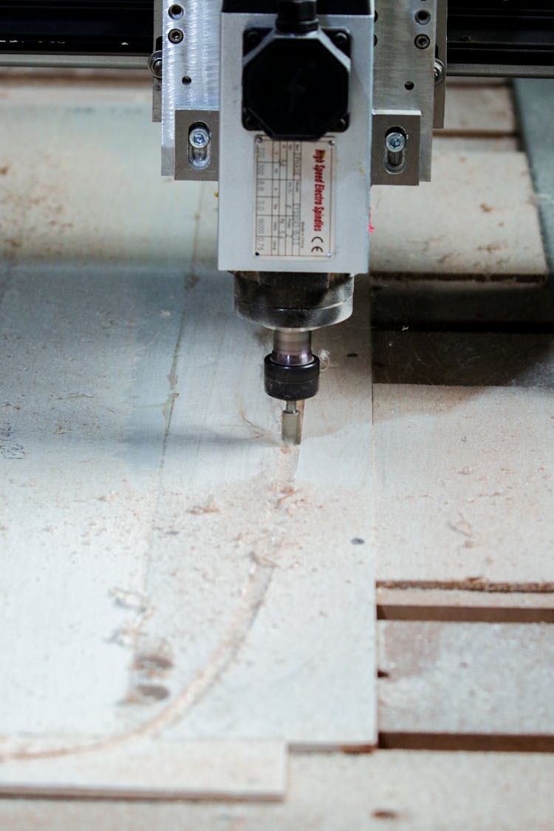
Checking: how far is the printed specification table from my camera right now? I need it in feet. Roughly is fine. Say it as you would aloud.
four feet

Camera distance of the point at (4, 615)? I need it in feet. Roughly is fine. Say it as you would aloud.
four feet

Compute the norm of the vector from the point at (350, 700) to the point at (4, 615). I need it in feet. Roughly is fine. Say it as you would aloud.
one foot

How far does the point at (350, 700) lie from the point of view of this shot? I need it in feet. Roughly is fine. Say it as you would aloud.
four feet

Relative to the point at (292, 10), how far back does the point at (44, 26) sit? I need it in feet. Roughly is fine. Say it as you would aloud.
one foot

